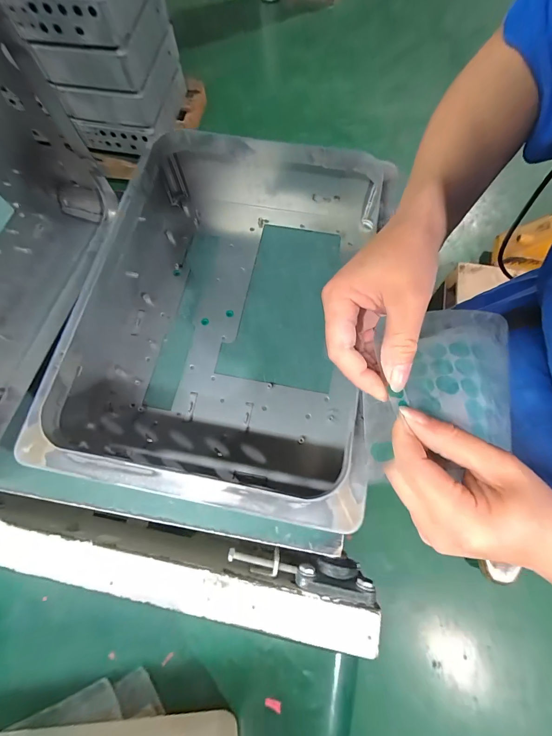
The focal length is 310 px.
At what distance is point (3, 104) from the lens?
39.3cm

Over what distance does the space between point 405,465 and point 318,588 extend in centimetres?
27.3

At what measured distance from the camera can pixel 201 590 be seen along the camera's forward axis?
1.161 feet

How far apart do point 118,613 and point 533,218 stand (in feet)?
5.480

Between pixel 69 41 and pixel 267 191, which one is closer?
pixel 267 191

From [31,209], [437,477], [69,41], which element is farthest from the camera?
[69,41]

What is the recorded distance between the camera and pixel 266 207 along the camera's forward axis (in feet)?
1.736

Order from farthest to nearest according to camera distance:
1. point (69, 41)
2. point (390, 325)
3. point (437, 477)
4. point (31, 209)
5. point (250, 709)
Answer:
point (69, 41) → point (31, 209) → point (250, 709) → point (390, 325) → point (437, 477)

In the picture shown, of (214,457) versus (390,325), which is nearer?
(390,325)

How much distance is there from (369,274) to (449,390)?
0.094m

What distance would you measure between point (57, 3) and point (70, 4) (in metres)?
0.048

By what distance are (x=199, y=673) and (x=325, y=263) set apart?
55.3 centimetres

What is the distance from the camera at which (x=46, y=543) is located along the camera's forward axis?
1.221 feet

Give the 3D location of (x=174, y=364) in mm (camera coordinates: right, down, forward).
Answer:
(-146, -6, 449)

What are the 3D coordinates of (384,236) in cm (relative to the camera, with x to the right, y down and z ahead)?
(6.7, -8.1, 19.1)

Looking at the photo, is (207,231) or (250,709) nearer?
(250,709)

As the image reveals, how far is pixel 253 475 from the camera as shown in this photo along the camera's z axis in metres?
0.400

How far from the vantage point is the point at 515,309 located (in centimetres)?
33.9

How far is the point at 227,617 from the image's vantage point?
13.67 inches

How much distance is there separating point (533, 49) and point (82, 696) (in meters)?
0.690

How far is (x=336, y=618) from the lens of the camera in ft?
1.135

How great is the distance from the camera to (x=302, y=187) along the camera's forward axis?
1.611 feet

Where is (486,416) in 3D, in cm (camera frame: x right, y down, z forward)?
(13.7, 3.2, 20.3)
